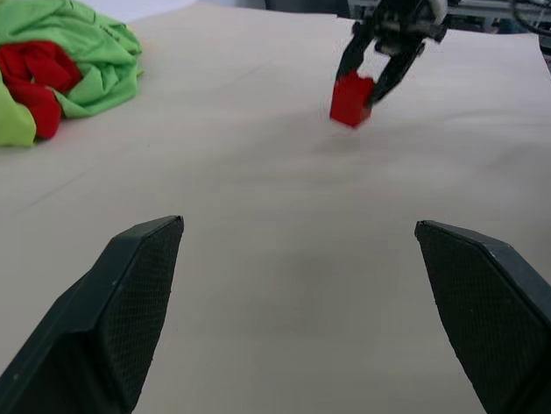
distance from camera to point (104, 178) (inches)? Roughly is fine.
11 inches.
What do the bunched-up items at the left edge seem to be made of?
Fabric
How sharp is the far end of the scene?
The far end looks soft and somewhat blurry.
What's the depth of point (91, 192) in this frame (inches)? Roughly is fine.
11 inches.
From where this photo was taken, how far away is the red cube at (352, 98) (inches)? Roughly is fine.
13 inches.
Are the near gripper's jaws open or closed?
Open
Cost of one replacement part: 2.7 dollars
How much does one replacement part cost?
2.7 dollars
